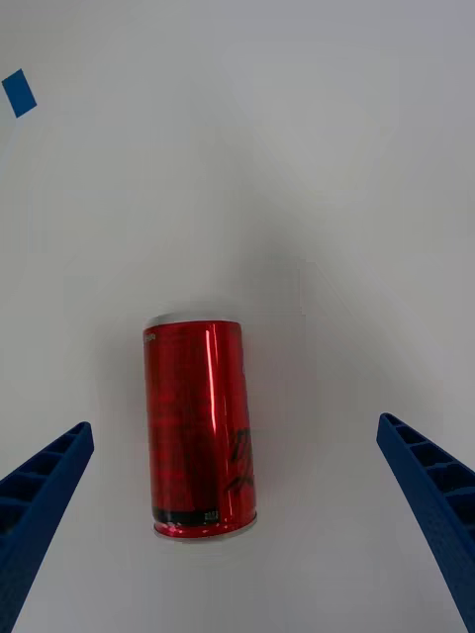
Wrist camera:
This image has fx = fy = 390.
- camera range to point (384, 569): 19.9 centimeters.
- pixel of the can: (199, 426)
